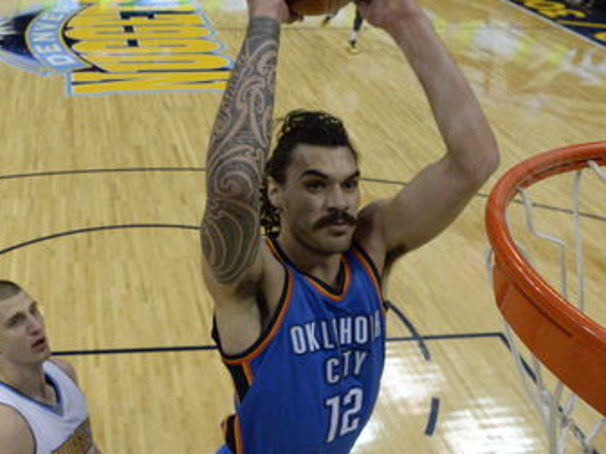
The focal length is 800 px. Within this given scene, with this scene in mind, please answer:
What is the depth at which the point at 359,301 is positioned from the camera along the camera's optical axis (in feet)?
6.49

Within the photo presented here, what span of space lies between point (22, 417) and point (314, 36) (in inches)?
370

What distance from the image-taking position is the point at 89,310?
4.87 metres

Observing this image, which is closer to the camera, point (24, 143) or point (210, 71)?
point (24, 143)

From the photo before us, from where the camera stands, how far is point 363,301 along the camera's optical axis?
1983 mm

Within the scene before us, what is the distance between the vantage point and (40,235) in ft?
18.5

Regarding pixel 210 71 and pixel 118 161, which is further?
pixel 210 71

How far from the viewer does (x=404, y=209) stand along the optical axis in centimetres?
209

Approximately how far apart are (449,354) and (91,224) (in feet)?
9.15

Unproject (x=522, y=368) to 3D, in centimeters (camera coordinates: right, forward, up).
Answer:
(60, 224, -39)

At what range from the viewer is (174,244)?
18.6 feet

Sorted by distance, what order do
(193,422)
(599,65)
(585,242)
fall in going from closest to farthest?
(193,422) < (585,242) < (599,65)

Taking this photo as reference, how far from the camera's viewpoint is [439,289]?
5.35m

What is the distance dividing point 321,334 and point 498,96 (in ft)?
25.2

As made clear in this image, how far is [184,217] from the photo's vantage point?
6010 millimetres

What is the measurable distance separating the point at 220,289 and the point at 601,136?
7.21m

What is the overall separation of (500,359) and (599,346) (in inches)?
125

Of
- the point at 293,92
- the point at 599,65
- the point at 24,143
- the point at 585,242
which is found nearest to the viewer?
the point at 585,242

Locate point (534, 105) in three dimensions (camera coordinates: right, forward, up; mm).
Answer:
(2543, 8848, 1341)

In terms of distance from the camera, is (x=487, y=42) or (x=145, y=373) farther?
(x=487, y=42)

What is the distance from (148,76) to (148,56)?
86 centimetres

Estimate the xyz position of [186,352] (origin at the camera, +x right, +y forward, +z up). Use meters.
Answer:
(-0.67, 4.58, -0.72)

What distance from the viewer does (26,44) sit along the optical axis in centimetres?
1008
